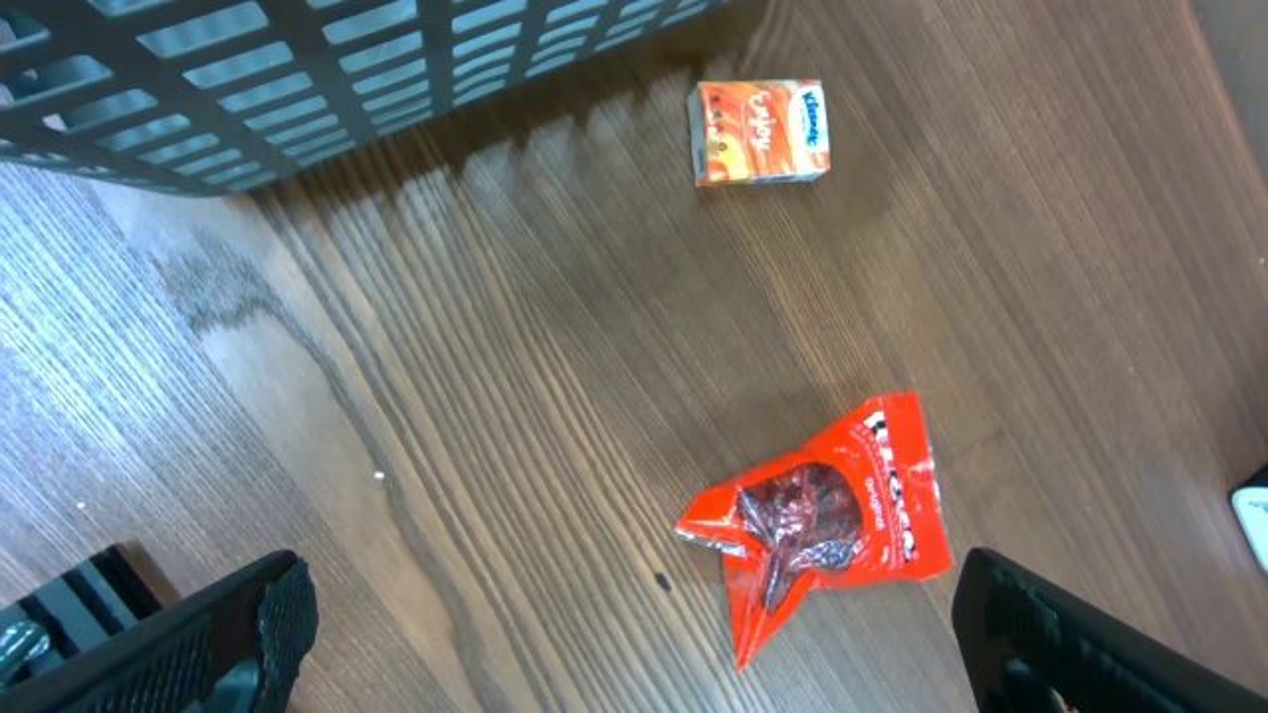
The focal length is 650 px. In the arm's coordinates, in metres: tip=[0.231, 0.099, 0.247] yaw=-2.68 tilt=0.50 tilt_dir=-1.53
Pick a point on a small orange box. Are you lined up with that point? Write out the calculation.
Small orange box: at (759, 119)
Going straight down, the gripper lands at: (526, 419)
Error right in the picture ≈ 0.121 m
Error up in the picture ≈ 0.163 m
Picture right, in the arm's axes = (cos(yaw), sin(yaw)) = (cos(-2.68), sin(-2.68)) = (-0.895, -0.445)
Picture up, in the arm's axes = (-sin(yaw), cos(yaw)) = (0.445, -0.895)
Move = error right * picture right + error up * picture up = 0.121 * (-0.895, -0.445) + 0.163 * (0.445, -0.895) = (-0.036, -0.200) m
New position = tip + move = (0.231, 0.099) + (-0.036, -0.200) = (0.195, -0.101) m
Length of the move = sqrt((-0.036)^2 + (-0.200)^2) = 0.203 m
Lined up (within 0.02 m)? 0.203 >= 0.02, so no
